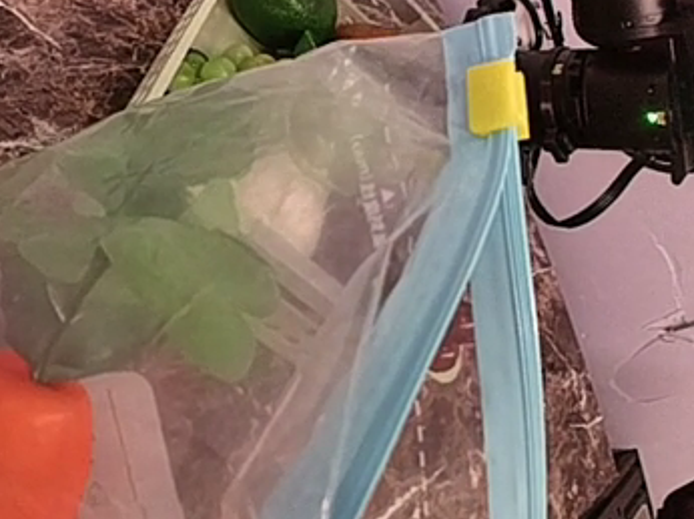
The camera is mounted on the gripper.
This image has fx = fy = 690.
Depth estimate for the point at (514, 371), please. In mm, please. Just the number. 127
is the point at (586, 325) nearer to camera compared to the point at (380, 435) nope
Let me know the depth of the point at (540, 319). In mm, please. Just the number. 659
